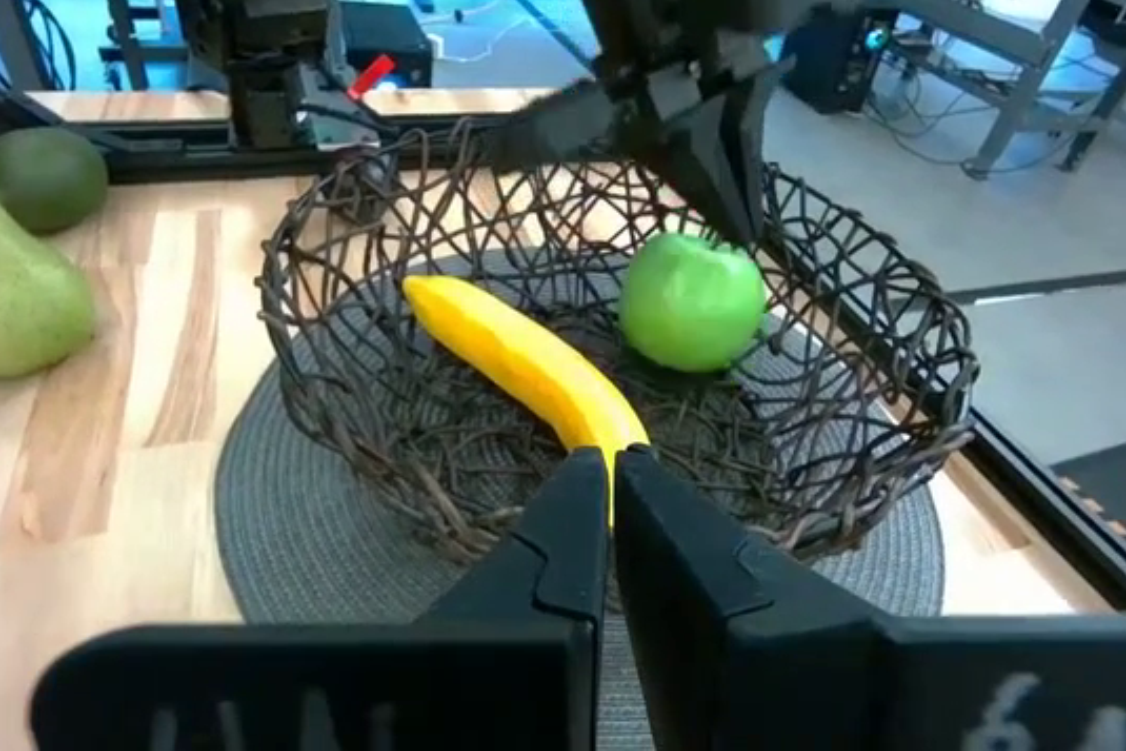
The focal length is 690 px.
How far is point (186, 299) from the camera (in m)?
0.42
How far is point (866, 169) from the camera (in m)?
2.71
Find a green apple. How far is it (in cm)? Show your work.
Pixel: (689, 303)
Endpoints: (622, 290), (767, 319)
Apparent span = sqrt((767 - 622)^2 + (319 - 290)^2) = 148 px
Actual span ≈ 8.2 cm
Distance from the camera = focal length * actual span / apparent span = 690 * 8.2 / 148 = 38.2 cm
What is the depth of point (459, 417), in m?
0.37
